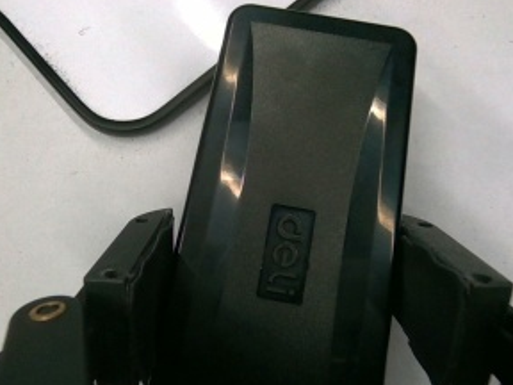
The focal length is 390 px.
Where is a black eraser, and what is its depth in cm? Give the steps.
Pixel: (298, 200)
Edge pixels: (185, 209), (396, 235)
Span in pixels = sqrt((396 - 185)^2 + (235 - 209)^2) = 213 px
Real span ≈ 4.2 cm
Depth = focal length * real span / span in pixels = 390 * 4.2 / 213 = 7.7 cm
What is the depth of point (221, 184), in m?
0.079
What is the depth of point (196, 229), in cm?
7.8
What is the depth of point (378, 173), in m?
0.078
